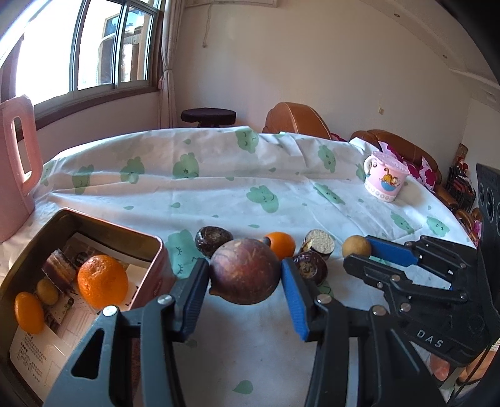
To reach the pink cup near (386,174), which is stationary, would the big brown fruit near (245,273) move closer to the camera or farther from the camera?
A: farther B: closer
A
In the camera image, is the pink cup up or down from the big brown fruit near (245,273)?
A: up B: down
A
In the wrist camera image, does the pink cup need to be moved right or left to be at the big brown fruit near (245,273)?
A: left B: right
A
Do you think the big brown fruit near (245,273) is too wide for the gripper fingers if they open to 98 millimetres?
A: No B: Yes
A
